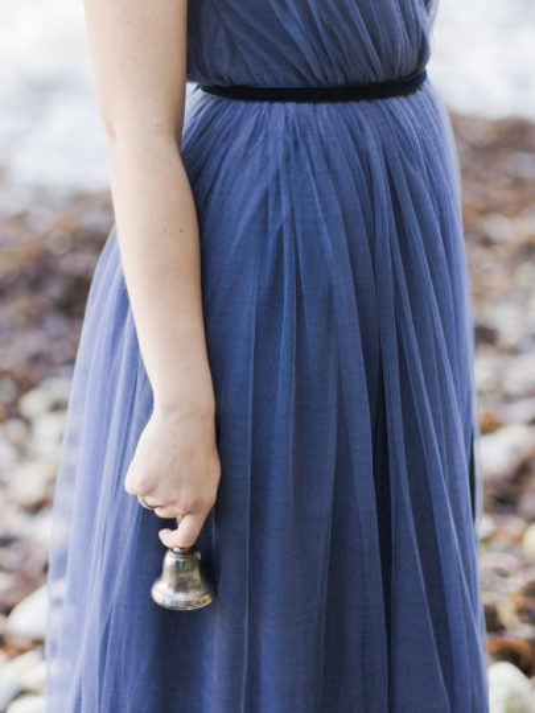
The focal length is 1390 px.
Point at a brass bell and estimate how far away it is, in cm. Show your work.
Location: (182, 580)
Opposite edges: (181, 609), (185, 547)
Span in pixels = √((185 − 181)² + (609 − 547)²) = 62 px
Physical span ≈ 5.4 cm
Depth = focal length × physical span ÷ span in pixels = 1390 × 5.4 ÷ 62 = 121.1 cm
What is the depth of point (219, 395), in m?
1.21
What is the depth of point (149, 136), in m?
1.13
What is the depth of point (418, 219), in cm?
127.8
